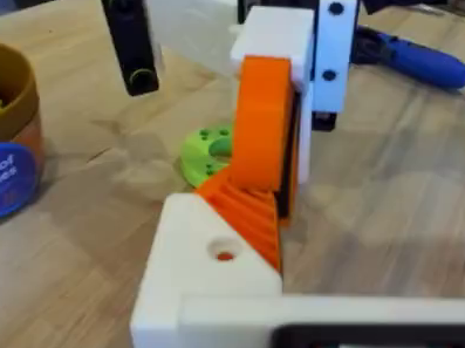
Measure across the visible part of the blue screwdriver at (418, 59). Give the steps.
Physical size ~ 4.3 cm
Edges: (413, 76), (422, 46)
Apparent size = sqrt((422 - 413)**2 + (76 - 46)**2) = 31 px
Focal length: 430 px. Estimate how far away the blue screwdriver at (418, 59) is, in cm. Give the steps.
Distance = focal length * physical size / apparent size = 430 * 4.3 / 31 = 59.6 cm
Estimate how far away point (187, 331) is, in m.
0.089
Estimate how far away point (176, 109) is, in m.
0.479
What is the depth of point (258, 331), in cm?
8.5
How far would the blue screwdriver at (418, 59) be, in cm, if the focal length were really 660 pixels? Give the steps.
Distance = focal length * physical size / apparent size = 660 * 4.3 / 31 = 91.5 cm
